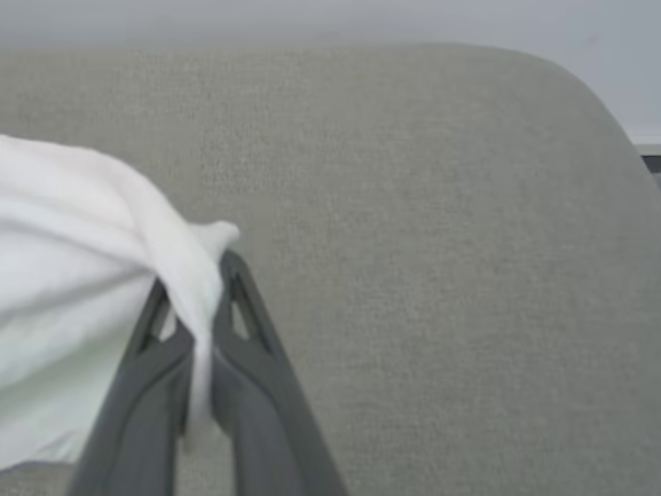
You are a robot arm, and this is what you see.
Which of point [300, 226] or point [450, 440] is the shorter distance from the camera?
point [450, 440]
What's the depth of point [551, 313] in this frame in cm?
32.7 cm
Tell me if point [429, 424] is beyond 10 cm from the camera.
yes
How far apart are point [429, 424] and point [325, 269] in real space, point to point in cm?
8.9 cm
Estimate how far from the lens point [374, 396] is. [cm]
27.6 cm
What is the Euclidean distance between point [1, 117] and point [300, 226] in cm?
20.5 cm
